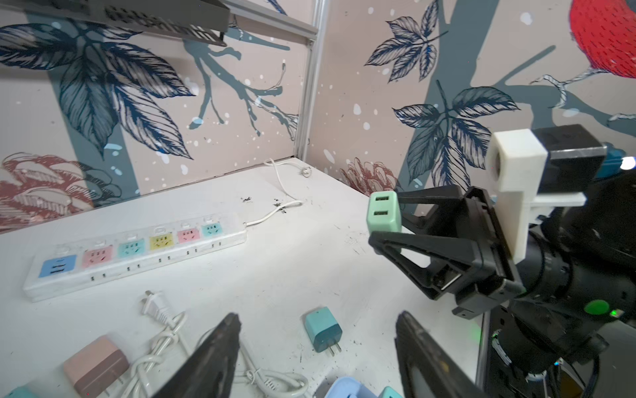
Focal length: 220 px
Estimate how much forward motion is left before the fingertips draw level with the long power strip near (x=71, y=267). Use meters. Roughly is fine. Around 0.19 meters
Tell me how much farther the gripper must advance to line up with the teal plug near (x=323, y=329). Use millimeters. Around 145 millimeters
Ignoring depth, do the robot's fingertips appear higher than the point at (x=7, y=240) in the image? No
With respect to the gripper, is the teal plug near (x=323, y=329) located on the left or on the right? Right
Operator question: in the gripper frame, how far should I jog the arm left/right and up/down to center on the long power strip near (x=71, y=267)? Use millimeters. 356 millimeters left, then 149 millimeters down
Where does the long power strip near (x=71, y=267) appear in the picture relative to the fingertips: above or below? Above
